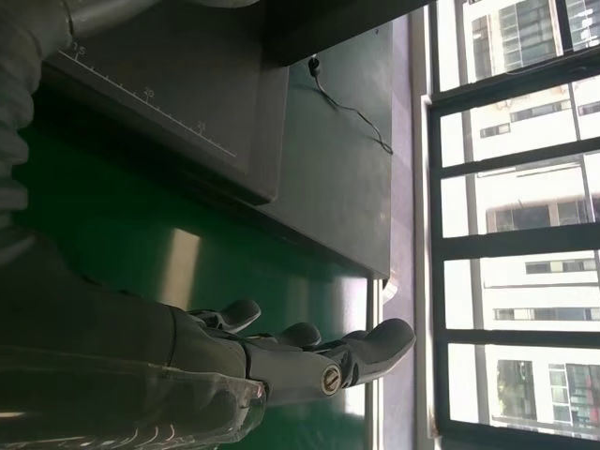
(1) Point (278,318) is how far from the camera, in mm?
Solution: about 482 mm
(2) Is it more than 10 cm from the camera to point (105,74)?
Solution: yes
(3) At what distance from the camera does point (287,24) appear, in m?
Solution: about 0.382 m
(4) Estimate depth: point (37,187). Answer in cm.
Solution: about 27.9 cm
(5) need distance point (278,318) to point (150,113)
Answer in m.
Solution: about 0.290 m
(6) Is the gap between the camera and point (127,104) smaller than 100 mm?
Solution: no
